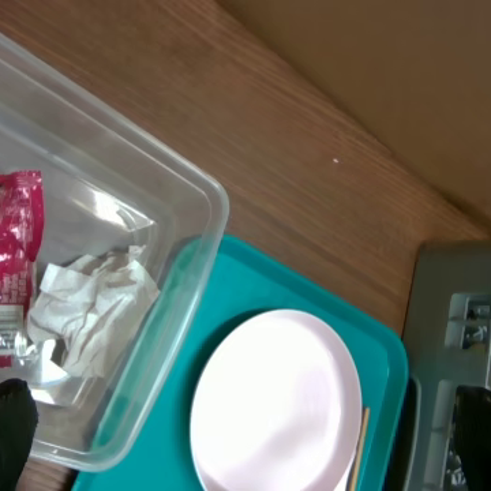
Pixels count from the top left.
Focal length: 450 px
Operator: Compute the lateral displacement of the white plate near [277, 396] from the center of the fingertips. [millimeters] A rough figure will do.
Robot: Right 28 millimeters
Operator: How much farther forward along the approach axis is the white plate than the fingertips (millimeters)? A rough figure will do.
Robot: 237 millimeters
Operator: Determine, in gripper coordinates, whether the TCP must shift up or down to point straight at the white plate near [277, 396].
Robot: Down
